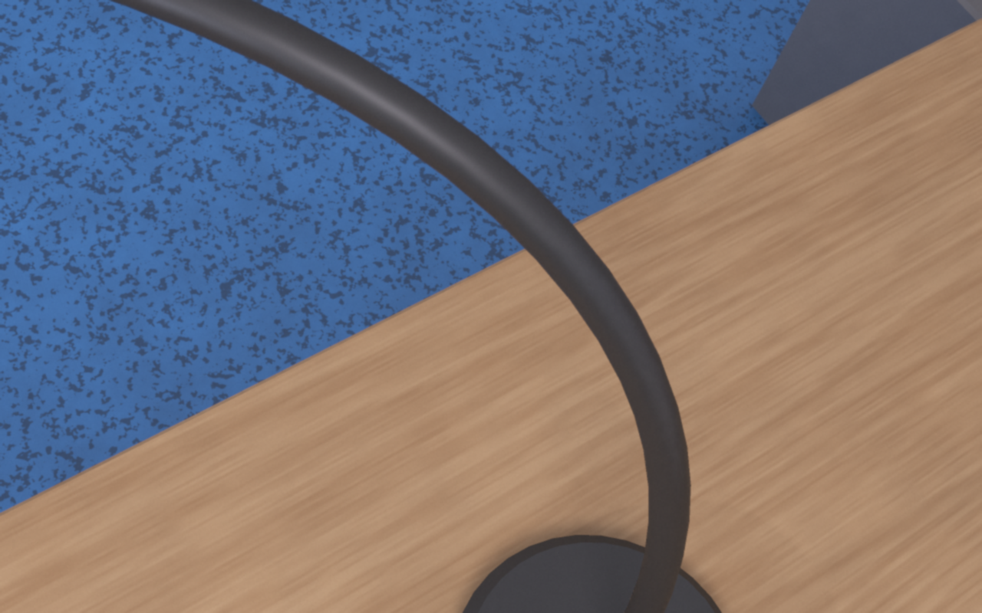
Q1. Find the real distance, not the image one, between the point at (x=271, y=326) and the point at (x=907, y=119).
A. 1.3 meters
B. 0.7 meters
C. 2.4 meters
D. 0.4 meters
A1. B.

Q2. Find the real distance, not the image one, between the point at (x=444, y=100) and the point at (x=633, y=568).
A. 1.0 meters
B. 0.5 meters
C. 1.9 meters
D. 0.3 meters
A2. A.

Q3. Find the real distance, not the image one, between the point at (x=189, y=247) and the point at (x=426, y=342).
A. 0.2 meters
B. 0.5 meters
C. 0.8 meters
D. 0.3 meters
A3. C.

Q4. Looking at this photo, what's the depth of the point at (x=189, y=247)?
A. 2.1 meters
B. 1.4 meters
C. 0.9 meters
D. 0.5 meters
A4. B.

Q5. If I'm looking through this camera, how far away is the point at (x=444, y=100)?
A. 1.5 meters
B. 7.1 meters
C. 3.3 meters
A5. A.

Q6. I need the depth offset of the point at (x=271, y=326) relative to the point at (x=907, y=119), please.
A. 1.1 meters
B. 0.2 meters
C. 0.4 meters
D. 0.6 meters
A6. D.

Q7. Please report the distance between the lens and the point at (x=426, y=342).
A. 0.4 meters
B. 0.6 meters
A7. B.

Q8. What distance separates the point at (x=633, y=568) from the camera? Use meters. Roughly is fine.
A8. 0.5 meters

